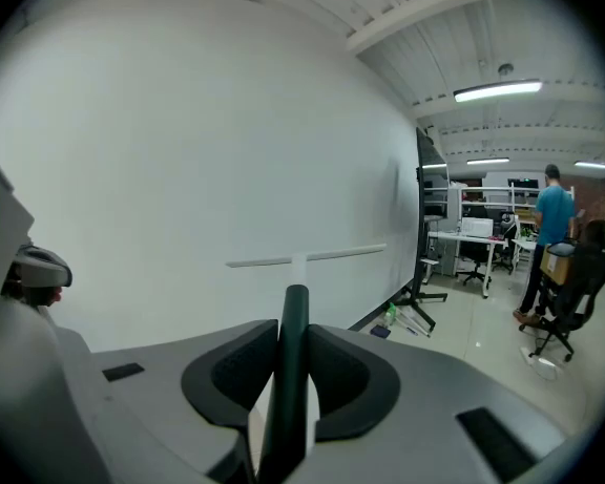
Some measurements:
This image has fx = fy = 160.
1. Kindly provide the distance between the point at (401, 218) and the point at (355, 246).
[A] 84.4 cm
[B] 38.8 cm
A
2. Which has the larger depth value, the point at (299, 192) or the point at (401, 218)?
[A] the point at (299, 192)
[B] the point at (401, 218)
B
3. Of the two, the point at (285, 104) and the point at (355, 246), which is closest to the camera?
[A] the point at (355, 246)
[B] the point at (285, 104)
B
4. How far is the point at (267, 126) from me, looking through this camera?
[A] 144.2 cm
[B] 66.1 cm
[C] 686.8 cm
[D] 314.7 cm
B
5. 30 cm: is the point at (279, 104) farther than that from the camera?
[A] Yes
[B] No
A
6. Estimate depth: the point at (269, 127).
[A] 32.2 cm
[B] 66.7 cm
B
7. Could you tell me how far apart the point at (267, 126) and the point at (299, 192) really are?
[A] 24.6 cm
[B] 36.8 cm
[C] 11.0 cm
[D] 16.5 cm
B
